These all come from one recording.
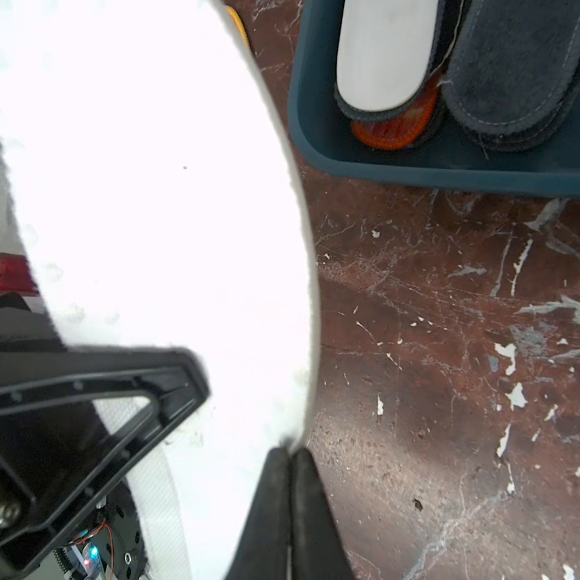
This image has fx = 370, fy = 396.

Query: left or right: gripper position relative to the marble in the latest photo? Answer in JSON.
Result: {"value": "left"}
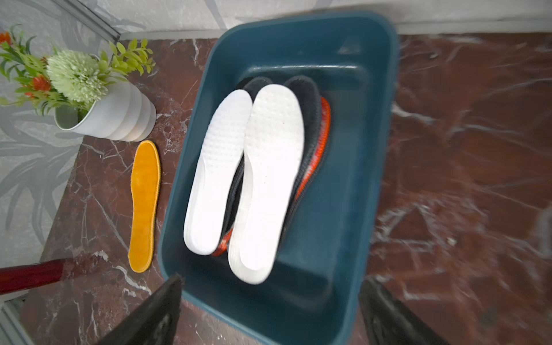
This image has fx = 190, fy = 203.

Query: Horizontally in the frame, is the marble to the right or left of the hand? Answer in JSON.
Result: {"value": "right"}
